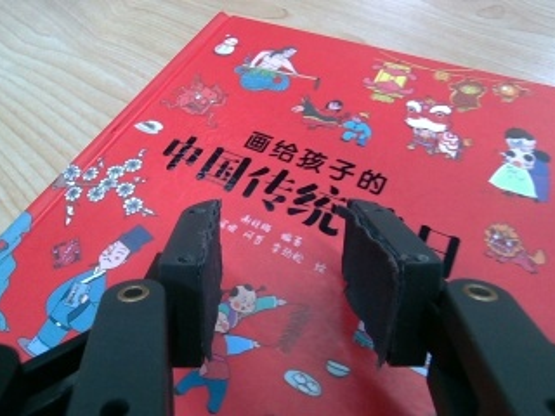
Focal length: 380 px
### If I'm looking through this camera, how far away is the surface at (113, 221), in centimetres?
13.0 cm

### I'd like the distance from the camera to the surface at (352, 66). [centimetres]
16.8 cm

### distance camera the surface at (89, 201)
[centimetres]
13.5 cm

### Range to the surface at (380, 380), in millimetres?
100 mm

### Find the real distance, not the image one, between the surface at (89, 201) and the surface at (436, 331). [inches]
4.8 in

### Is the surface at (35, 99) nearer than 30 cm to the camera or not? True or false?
true

